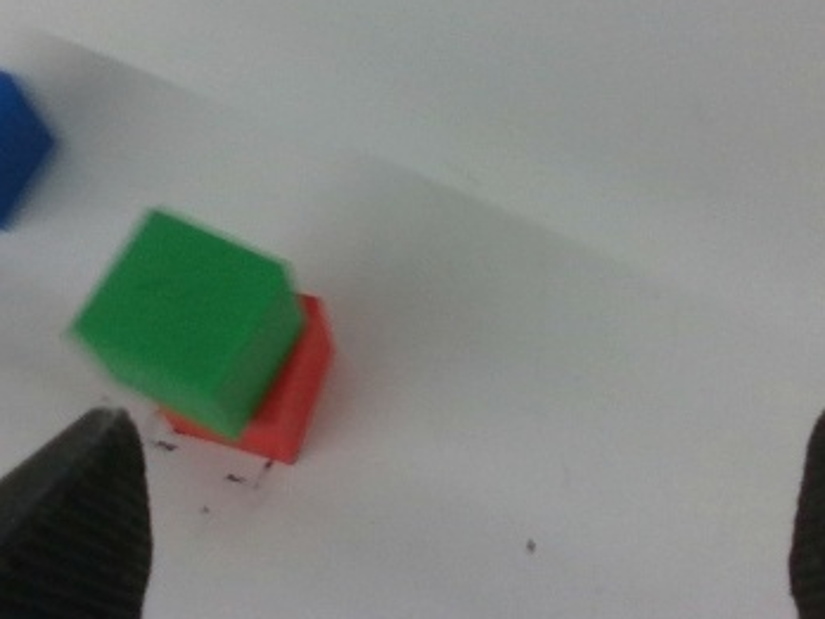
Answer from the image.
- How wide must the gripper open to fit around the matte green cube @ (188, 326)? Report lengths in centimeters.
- 6.7 cm.
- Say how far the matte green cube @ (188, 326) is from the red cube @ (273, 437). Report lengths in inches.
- 3.0 in.
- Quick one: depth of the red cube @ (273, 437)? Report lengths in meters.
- 0.389 m.
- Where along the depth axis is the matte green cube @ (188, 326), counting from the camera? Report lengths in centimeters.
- 33.3 cm.
